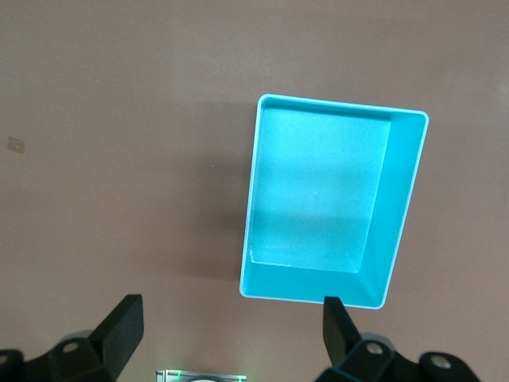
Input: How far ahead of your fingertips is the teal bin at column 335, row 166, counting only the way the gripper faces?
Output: 392 millimeters
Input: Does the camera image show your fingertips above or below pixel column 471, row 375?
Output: above
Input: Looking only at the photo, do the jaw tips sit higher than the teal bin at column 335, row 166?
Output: no
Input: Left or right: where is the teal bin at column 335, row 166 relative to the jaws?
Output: right
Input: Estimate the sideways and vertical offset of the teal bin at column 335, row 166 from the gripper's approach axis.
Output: right: 155 millimeters, up: 60 millimeters
